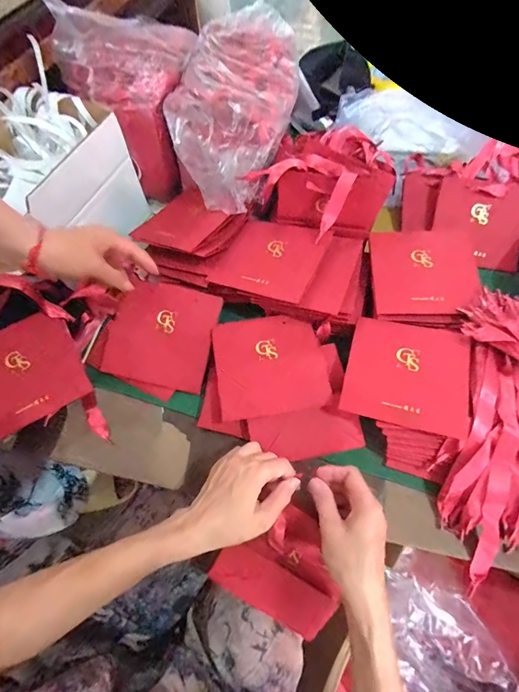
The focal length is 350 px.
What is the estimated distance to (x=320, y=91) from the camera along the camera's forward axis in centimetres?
75.2

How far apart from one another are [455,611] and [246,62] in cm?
97.6

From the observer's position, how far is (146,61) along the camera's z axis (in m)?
0.486

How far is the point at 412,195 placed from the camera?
23.61 inches

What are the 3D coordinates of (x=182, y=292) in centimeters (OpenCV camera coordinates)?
(-10.7, -7.4, 48.6)

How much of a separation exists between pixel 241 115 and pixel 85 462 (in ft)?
1.652

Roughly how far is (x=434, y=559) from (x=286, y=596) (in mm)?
414

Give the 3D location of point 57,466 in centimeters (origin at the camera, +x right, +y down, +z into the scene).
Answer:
(-46.9, 28.1, 81.8)

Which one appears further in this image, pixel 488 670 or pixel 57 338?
pixel 488 670

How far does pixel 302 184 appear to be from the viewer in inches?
19.20

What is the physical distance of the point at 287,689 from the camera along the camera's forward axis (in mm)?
414

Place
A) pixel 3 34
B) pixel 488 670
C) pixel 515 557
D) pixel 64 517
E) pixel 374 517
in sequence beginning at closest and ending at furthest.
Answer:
pixel 374 517 < pixel 515 557 < pixel 3 34 < pixel 488 670 < pixel 64 517

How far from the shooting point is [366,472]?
0.431 meters

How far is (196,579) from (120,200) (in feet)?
1.857

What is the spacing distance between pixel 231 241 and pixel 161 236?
0.357 feet

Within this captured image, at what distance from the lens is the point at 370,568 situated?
1.018 ft

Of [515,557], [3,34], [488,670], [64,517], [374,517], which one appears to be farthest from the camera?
[64,517]

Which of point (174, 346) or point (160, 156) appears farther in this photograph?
point (160, 156)

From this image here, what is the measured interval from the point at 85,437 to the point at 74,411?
3.7cm

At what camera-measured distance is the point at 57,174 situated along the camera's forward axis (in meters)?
0.427

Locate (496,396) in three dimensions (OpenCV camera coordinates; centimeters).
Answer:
(27.4, 5.8, 40.4)

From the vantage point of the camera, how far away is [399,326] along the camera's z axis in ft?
1.505

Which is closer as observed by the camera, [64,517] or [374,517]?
[374,517]
